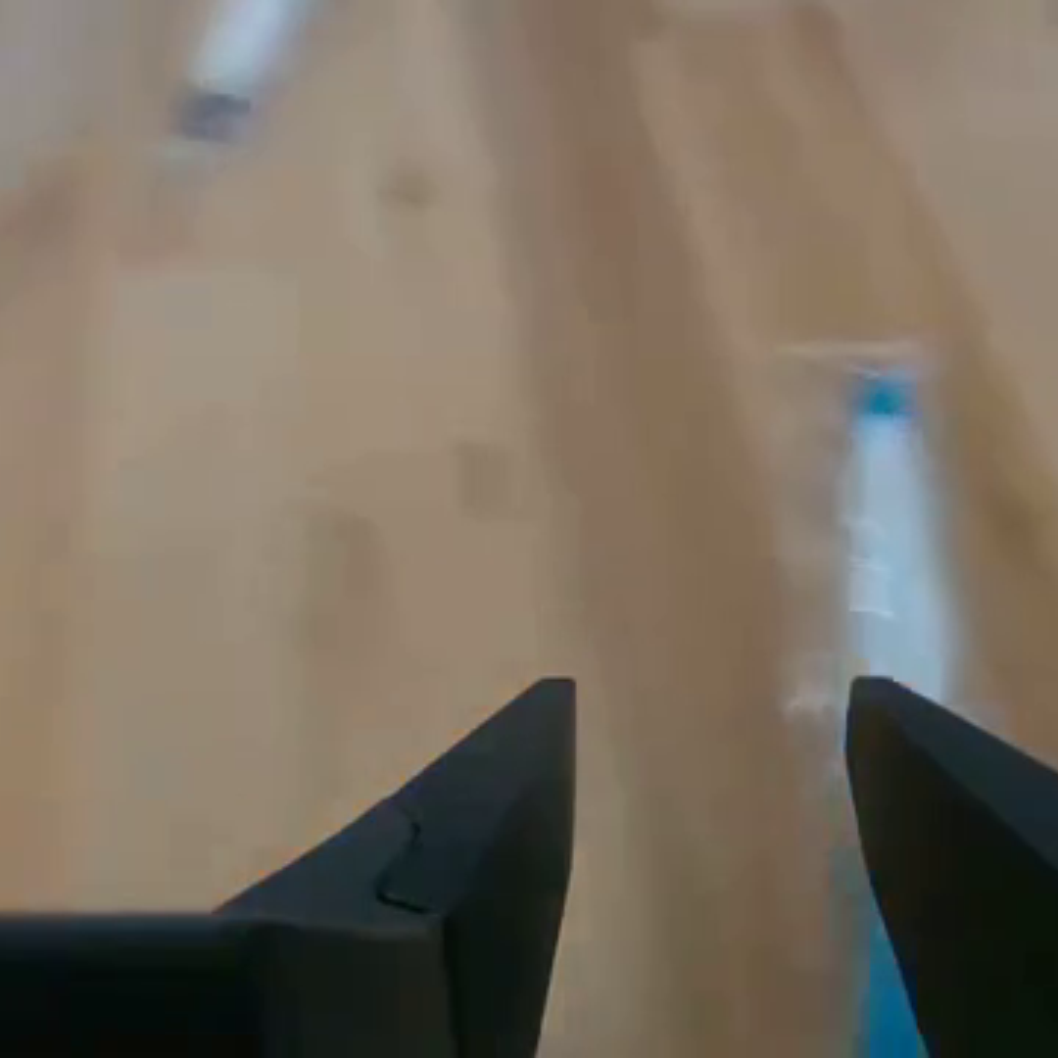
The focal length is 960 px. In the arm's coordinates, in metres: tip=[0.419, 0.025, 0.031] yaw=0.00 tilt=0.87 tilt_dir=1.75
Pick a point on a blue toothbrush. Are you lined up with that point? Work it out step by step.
Blue toothbrush: pixel (877, 559)
Where the gripper would land if it went straight down: (764, 787)
Error right in the image ≈ 0.021 m
Error up in the image ≈ 0.036 m
Image right, in the arm's axes = (cos(yaw), sin(yaw)) = (cos(0.00), sin(0.00)) = (1.000, 0.000)
Image up, in the arm's axes = (-sin(yaw), cos(yaw)) = (0.000, 1.000)
Move = error right × image right + error up × image up = 0.021 × (1.000, 0.000) + 0.036 × (0.000, 1.000) = (0.021, 0.036) m
Goal = tip + move = (0.419, 0.025) + (0.021, 0.036) = (0.440, 0.061) m
Length of the move = √(0.021² + 0.036²) = 0.042 m
Lined up (within 0.02 m)? 0.042 ≥ 0.02, so no
